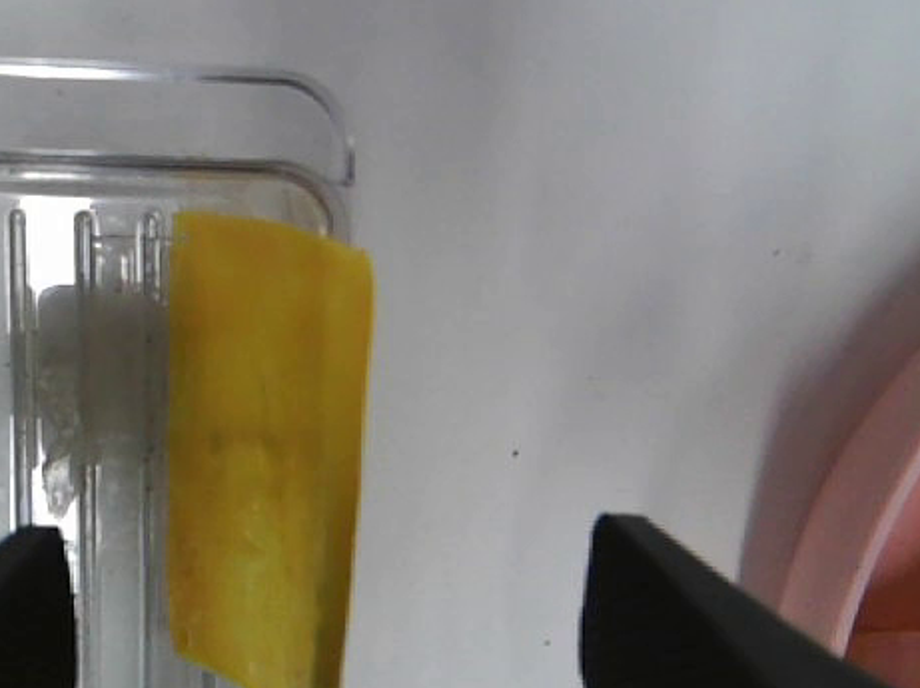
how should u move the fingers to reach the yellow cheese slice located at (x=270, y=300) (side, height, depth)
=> Along the gripper's own axes, the yellow cheese slice located at (x=270, y=300) is offset from the fingertips by 7 millimetres left, 26 millimetres up and 35 millimetres forward.
